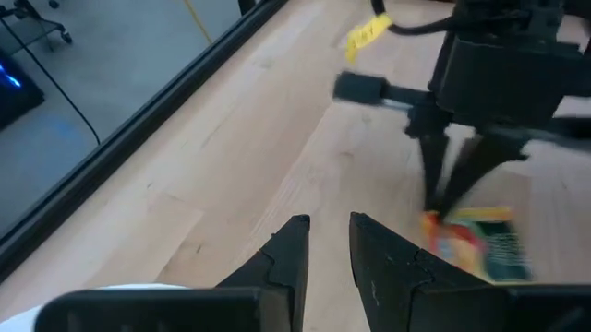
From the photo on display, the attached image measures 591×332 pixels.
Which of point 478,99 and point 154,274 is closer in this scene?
point 478,99

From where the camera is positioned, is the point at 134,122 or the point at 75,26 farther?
the point at 75,26

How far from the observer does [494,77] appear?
14.2 cm

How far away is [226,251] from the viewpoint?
0.753 feet

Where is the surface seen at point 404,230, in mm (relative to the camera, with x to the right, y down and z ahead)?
(81, 46, 225)

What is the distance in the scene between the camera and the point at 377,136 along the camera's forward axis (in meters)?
0.283

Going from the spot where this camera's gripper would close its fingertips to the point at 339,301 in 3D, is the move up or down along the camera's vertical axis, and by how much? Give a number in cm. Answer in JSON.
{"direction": "down", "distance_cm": 7.0}

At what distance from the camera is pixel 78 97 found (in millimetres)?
1819

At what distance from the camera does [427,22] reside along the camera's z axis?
38.8cm

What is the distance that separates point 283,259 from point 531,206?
24.0 cm

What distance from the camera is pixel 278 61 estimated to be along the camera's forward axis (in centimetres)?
37.3

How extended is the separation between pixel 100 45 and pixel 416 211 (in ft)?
8.738

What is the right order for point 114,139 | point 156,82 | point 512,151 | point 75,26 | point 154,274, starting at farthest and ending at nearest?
point 75,26
point 156,82
point 114,139
point 154,274
point 512,151

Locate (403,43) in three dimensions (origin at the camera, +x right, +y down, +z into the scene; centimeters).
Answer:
(13.0, -15.5, 36.8)

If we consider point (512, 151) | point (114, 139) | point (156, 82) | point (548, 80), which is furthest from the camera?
point (156, 82)

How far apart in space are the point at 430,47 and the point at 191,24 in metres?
2.287

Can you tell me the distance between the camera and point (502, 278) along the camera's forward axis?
0.649 feet

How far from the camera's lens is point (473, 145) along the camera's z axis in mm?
196

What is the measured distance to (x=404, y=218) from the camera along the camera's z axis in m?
0.231

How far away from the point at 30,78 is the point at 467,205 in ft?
8.245

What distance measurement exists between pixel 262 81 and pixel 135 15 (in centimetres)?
270.9

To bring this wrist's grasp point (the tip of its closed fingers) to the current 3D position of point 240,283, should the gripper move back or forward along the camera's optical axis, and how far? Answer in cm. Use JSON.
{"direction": "back", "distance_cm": 5.0}

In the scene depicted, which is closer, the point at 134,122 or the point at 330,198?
the point at 330,198

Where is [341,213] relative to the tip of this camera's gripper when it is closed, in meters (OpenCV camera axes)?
(0.024, 0.016, 0.129)

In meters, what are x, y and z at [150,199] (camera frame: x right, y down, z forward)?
(-0.131, 0.027, 0.266)

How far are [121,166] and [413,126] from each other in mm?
269

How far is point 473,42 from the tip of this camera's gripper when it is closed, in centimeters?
11.1
